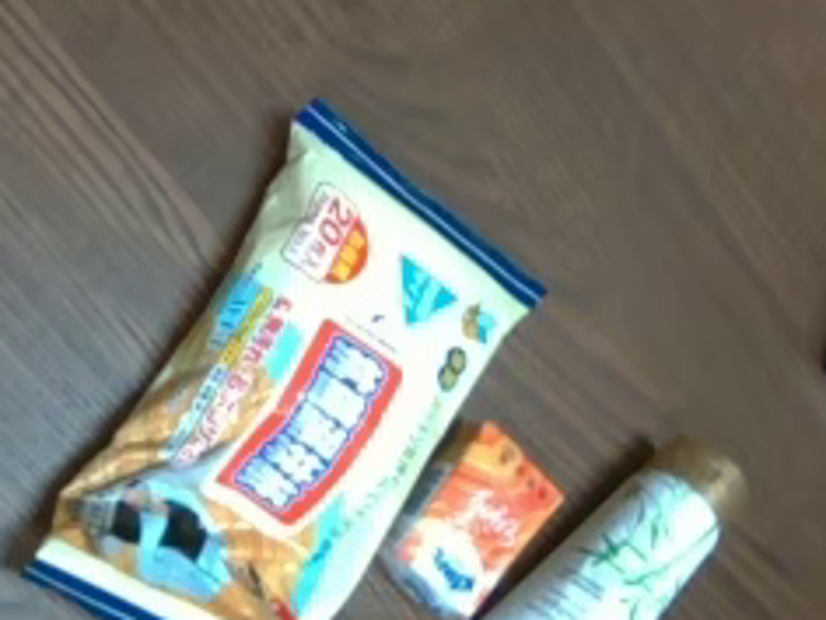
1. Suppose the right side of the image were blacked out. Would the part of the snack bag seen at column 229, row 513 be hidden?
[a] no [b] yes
[a] no
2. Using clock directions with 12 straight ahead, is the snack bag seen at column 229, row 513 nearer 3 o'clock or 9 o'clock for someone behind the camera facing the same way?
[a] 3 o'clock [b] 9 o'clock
[b] 9 o'clock
